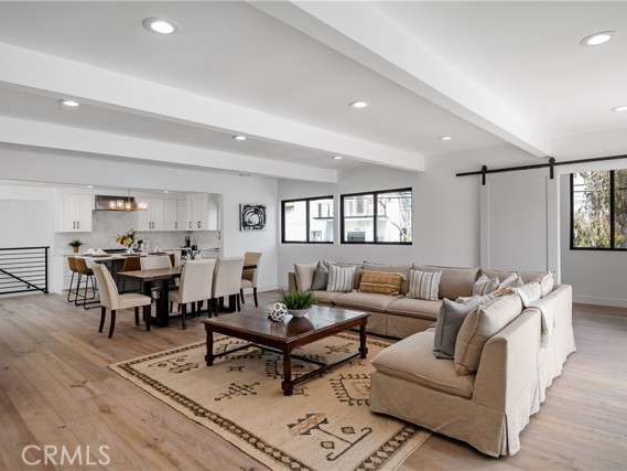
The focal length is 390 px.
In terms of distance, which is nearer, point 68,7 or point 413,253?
point 68,7

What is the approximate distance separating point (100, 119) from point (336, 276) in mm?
3375

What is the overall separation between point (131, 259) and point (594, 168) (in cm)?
697

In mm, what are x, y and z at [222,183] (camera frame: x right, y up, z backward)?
(-1748, 988, -7459)

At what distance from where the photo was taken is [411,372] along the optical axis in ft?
8.42

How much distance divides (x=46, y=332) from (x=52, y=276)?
3754 millimetres

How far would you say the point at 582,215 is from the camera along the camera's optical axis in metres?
6.89

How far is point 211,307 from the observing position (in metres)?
5.77

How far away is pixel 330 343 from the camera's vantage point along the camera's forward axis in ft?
14.5

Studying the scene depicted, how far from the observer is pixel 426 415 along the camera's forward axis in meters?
2.49

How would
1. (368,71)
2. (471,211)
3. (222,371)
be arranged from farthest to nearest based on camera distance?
(471,211), (222,371), (368,71)

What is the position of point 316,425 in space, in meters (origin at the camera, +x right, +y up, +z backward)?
(0.02, -1.26, -2.61)

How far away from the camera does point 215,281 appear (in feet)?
18.5

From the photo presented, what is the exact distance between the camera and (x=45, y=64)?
8.56 ft

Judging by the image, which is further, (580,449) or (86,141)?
(86,141)

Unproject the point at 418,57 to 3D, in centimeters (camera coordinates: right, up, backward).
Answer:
(67, 114, -253)

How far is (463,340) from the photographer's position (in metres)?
2.41

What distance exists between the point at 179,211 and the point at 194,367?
7323 millimetres

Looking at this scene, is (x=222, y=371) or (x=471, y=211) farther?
(x=471, y=211)

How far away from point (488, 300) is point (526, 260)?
2.96 meters

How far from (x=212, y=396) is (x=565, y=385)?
2.87 metres

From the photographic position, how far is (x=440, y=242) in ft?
20.6

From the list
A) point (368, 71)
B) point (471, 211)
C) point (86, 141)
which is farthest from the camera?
point (471, 211)
